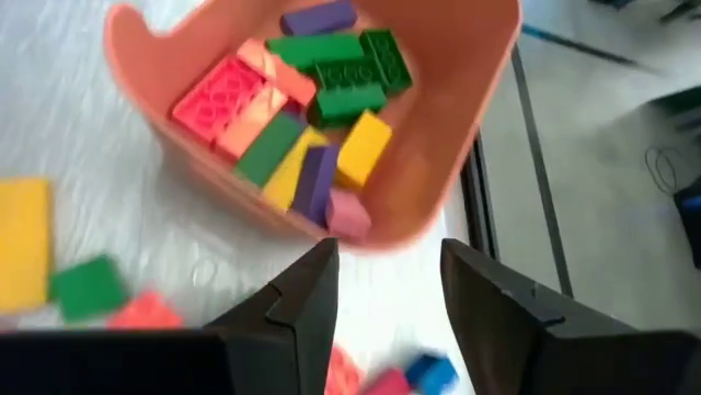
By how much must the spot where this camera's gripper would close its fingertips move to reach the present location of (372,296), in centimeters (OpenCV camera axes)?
(0.9, 6.3, 18.5)

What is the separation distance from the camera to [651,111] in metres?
2.296

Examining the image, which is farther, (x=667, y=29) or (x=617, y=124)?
(x=667, y=29)

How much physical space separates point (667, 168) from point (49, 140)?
290.4cm

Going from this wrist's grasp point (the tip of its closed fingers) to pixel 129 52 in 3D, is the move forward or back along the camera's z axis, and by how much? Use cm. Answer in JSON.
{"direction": "forward", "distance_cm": 6.3}

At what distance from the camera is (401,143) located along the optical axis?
1.024ft

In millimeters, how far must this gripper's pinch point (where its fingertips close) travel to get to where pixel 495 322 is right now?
42

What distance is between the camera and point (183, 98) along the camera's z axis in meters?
0.262

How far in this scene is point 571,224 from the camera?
66.05 inches

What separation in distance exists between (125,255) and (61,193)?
0.056 metres

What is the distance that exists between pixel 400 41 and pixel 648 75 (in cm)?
294.9

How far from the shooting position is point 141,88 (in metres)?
0.192

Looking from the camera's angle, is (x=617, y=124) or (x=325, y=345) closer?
(x=325, y=345)

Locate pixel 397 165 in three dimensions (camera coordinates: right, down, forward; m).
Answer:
(0.039, -0.026, 0.288)

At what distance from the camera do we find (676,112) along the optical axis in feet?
7.797

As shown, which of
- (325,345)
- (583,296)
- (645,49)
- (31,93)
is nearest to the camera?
(325,345)

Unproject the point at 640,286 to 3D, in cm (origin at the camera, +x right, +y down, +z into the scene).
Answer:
(143.8, 44.2, 174.3)

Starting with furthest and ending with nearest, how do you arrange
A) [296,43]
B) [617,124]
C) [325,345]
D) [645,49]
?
[645,49], [617,124], [296,43], [325,345]

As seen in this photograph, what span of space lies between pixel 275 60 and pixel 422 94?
0.501 feet

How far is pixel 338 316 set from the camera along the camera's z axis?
0.917ft

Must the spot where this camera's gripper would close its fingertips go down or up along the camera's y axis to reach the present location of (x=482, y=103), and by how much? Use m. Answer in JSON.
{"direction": "up", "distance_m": 0.080}

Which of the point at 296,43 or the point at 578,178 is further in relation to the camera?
the point at 578,178

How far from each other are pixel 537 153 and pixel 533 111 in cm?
24.1

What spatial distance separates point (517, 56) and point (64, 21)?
6.786 ft

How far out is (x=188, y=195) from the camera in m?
0.260

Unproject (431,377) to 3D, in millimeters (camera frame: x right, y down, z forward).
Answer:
(61, 133, 262)

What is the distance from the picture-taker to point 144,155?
256mm
